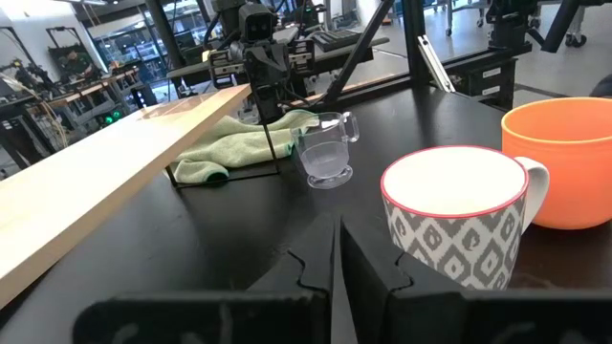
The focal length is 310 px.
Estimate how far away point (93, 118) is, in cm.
442.0
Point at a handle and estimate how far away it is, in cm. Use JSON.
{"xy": [536, 168], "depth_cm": 20.0}
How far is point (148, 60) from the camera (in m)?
4.406
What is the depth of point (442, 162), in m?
0.208
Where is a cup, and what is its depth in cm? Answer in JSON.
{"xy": [464, 194], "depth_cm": 17.4}
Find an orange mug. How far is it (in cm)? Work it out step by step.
Position in the image: (556, 129)
Opposite edges: (557, 98), (557, 227)
Span in pixels = 227 - 98 = 129 px
Actual span ~ 11.5 cm
Distance from the camera = focal length * actual span / span in pixels = 310 * 11.5 / 129 = 27.6 cm
